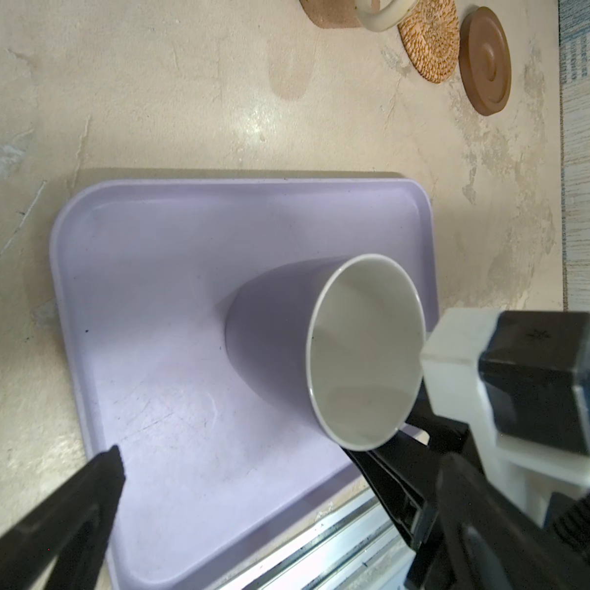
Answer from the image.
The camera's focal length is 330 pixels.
**Sideways and up-down adjustment to point the claw at the rattan coaster at (x=430, y=27)?**
right 0.157 metres / up 0.155 metres

**How far ahead along the tool axis is the rattan coaster at (x=430, y=27) from the TCP?**
approximately 0.339 metres

